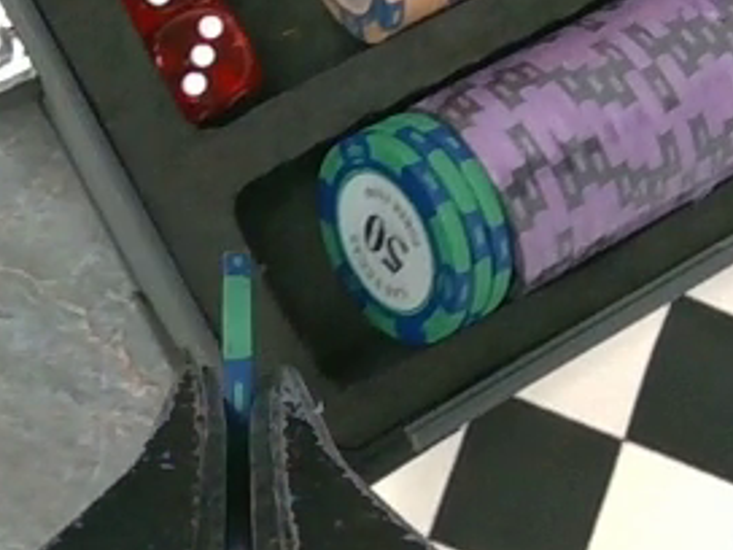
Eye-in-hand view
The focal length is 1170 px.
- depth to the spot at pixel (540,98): 20.1 centimeters
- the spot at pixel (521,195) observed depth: 19.6 centimeters
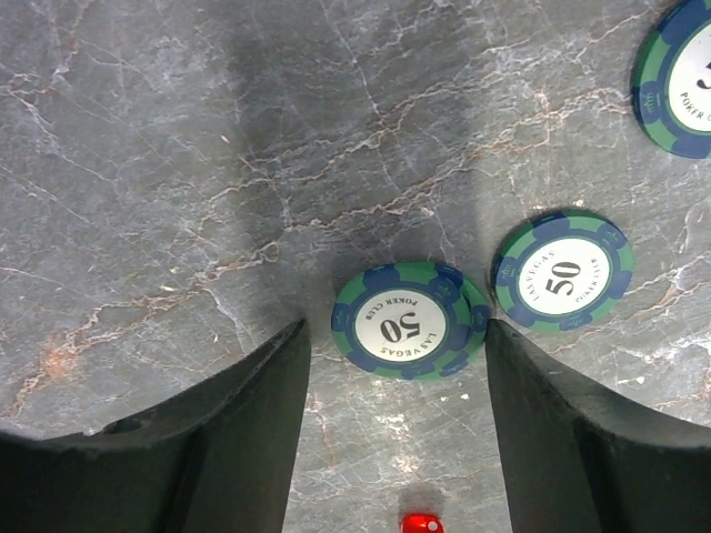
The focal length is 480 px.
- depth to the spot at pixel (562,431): 7.3 centimeters
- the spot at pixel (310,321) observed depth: 15.1 centimeters
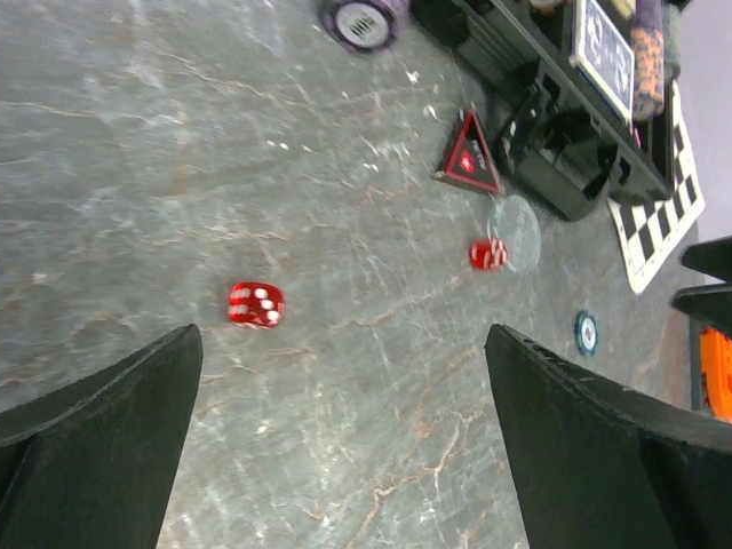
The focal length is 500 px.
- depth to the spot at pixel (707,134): 72.7 centimeters
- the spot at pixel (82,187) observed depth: 17.7 centimeters
